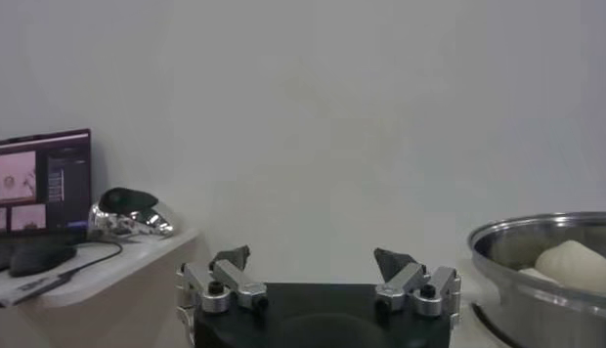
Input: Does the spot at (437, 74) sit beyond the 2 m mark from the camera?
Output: no
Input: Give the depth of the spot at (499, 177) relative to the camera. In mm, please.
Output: roughly 647 mm
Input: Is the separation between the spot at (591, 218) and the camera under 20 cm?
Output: no
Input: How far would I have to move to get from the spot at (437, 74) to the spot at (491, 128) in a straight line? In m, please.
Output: roughly 0.153 m
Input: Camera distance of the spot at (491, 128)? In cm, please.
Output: roughly 65.0 cm
